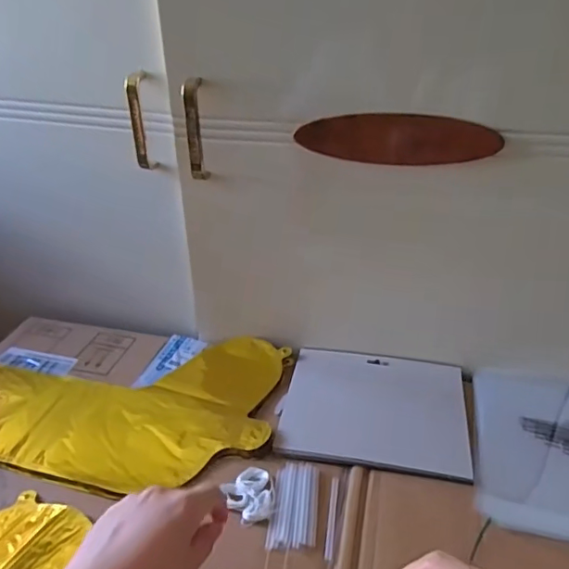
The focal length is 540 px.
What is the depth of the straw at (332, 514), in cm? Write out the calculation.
Opposite edges: (336, 477), (327, 562)
Real span ≈ 7.5 cm
Span in pixels = √((336 - 327)² + (562 - 477)²) = 85 px
Distance = focal length · real span / span in pixels = 540 · 7.5 / 85 = 47.6 cm
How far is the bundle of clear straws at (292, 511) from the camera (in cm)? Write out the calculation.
Opposite edges: (294, 462), (288, 549)
Real span ≈ 7.8 cm
Span in pixels = √((294 - 288)² + (549 - 462)²) = 87 px
Distance = focal length · real span / span in pixels = 540 · 7.8 / 87 = 48.4 cm
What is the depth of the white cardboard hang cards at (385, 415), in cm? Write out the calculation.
Opposite edges: (279, 405), (468, 433)
Real span ≈ 20.4 cm
Span in pixels = √((468 - 279)² + (433 - 405)²) = 191 px
Distance = focal length · real span / span in pixels = 540 · 20.4 / 191 = 57.7 cm
